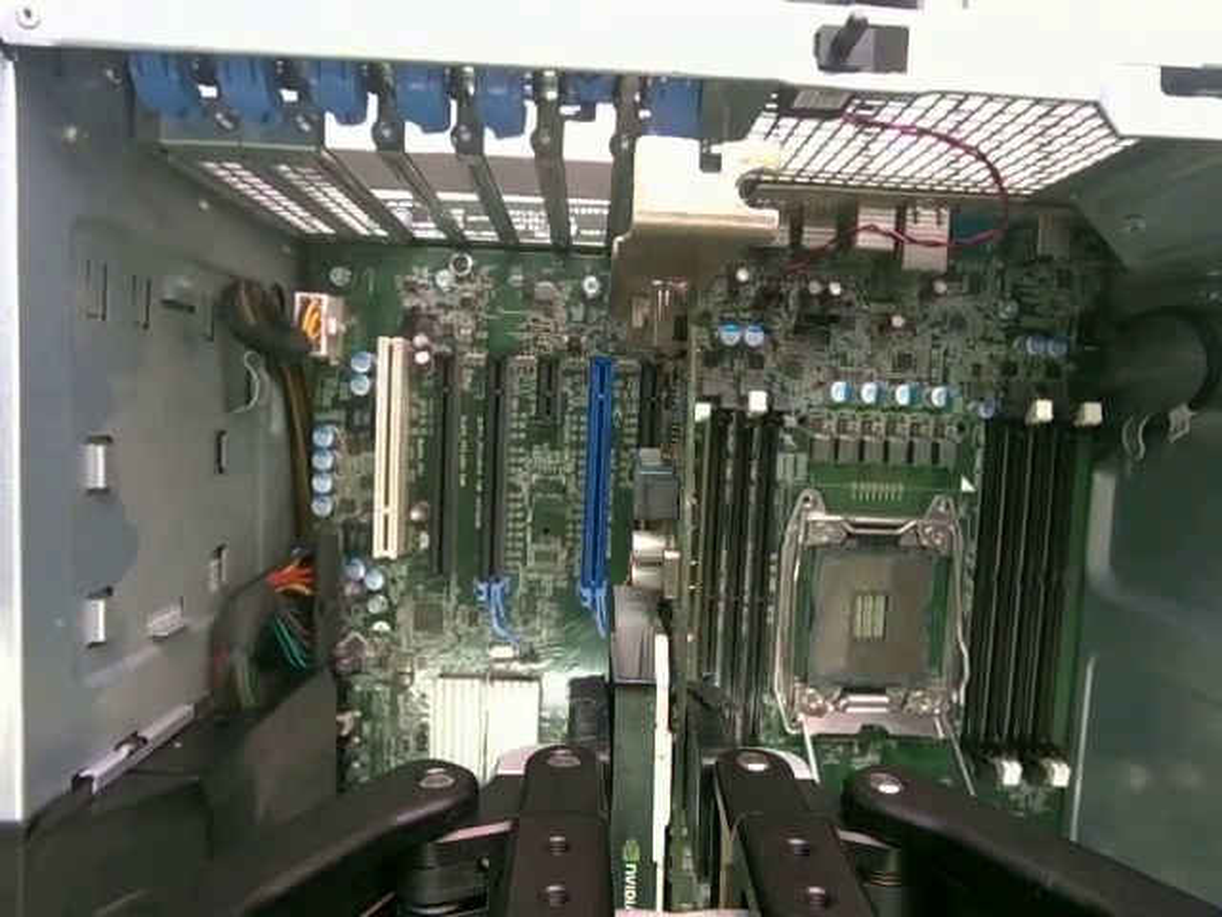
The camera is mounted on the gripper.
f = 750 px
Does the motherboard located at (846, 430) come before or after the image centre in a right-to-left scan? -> before
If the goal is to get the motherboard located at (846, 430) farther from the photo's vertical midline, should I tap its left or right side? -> left
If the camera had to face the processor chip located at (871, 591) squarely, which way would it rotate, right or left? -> right
